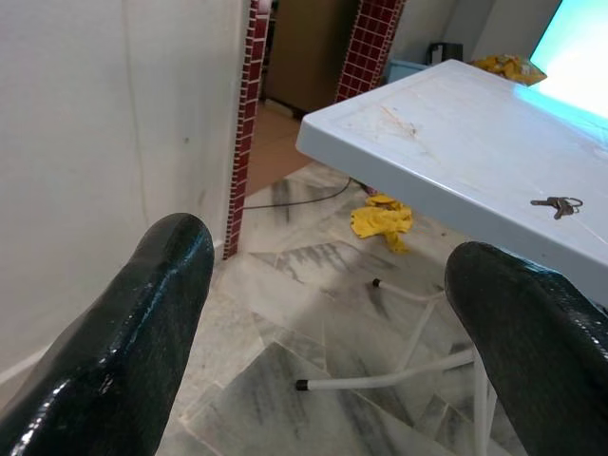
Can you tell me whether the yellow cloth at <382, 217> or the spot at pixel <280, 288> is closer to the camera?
spot at pixel <280, 288>
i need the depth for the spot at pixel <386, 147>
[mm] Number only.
476
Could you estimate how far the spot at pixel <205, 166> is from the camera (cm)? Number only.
100.6
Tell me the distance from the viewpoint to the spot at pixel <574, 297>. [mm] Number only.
70
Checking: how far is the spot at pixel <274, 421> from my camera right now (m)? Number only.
0.913
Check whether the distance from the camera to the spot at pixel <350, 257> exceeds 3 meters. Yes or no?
no
